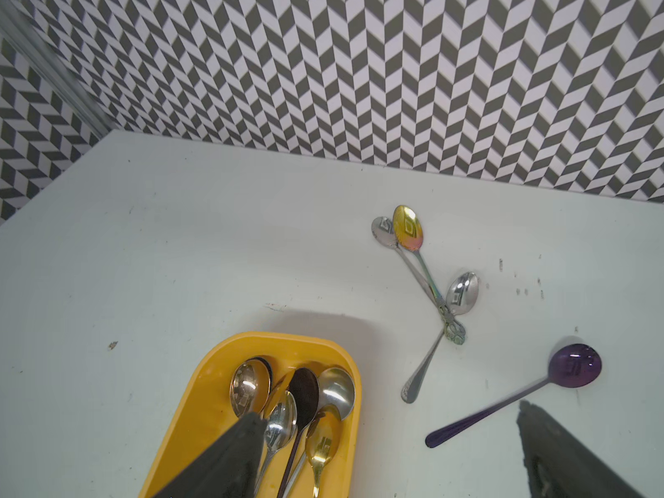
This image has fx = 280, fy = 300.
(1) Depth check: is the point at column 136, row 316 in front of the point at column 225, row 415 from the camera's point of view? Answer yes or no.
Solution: no
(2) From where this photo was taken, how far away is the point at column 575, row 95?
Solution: about 0.326 meters
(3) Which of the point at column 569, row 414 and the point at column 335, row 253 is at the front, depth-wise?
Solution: the point at column 569, row 414
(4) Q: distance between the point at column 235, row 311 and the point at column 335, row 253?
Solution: about 0.154 meters
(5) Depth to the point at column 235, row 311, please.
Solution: about 0.385 meters
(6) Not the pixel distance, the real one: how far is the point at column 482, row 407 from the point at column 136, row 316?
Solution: about 0.443 meters
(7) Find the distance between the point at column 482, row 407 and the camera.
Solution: about 0.282 meters
